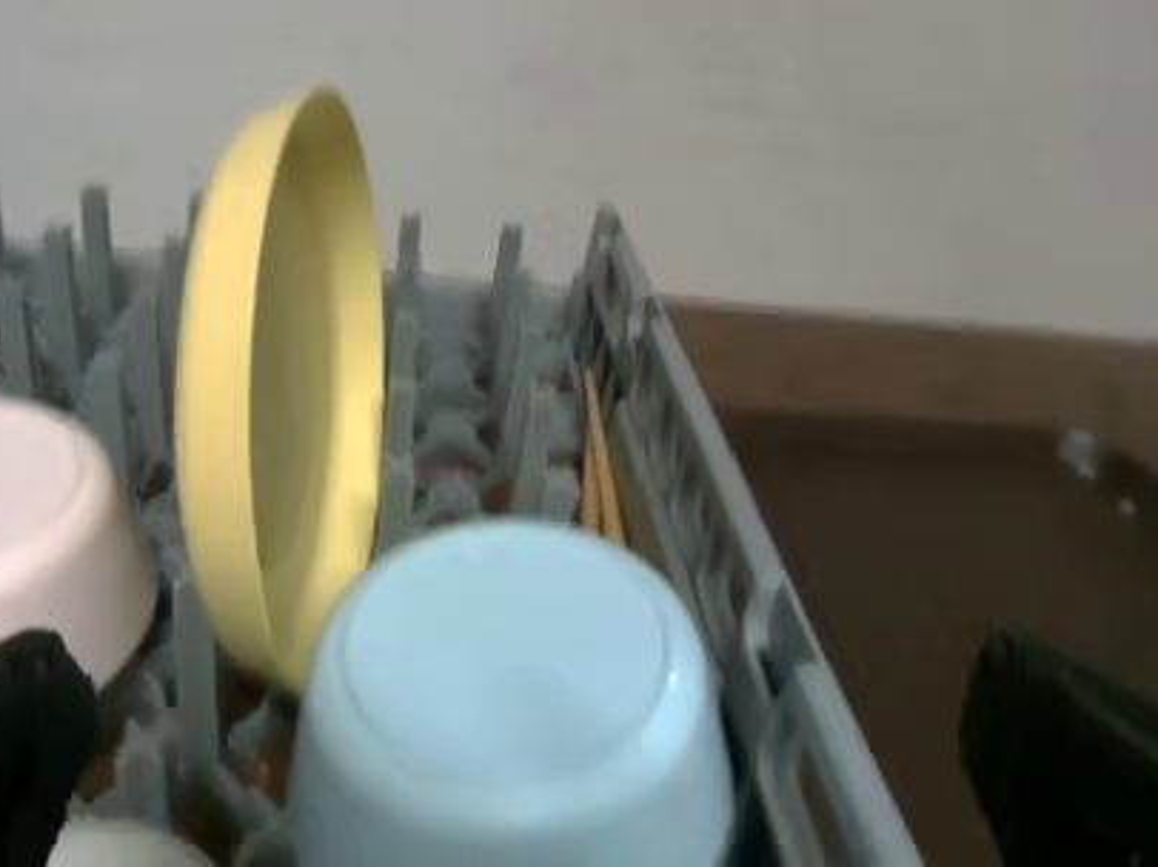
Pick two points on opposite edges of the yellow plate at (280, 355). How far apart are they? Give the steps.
Real span ≈ 15.8 cm
Edge pixels: (268, 676), (291, 103)
Apparent span = √((291 − 268)² + (676 − 103)²) = 573 px
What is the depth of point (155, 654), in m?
0.33
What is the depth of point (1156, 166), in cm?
63.9
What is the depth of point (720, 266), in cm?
65.2
